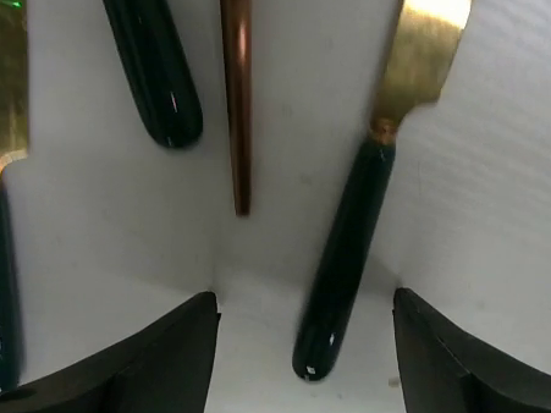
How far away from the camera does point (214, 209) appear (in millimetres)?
146

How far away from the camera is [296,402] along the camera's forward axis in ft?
0.56

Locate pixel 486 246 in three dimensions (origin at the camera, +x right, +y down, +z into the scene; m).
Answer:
(0.063, 0.012, 0.138)

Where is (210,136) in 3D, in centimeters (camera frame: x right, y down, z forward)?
(-1.8, -1.9, 13.7)

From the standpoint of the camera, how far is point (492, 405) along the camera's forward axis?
61 mm

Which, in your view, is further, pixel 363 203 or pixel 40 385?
pixel 363 203

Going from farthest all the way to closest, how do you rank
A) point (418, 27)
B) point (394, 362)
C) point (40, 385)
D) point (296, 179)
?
point (394, 362), point (296, 179), point (418, 27), point (40, 385)

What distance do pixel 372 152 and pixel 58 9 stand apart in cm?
8.8

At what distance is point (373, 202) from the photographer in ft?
0.44

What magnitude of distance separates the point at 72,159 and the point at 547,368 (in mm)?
165

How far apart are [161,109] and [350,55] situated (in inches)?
1.95

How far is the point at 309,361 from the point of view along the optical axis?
15.4 centimetres

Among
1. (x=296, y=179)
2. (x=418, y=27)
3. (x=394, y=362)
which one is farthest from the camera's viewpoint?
(x=394, y=362)

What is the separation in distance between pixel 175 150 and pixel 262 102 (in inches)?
1.13

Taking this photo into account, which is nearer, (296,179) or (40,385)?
(40,385)

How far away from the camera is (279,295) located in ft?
0.51

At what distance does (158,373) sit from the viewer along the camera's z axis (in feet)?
0.31

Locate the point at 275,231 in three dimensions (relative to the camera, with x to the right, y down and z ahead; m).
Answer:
(0.000, 0.008, 0.146)

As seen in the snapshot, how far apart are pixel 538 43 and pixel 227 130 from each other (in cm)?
8.2

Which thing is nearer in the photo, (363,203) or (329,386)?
(363,203)

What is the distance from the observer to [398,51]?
4.70 inches

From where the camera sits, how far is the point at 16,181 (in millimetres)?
151

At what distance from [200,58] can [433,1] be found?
0.06 m
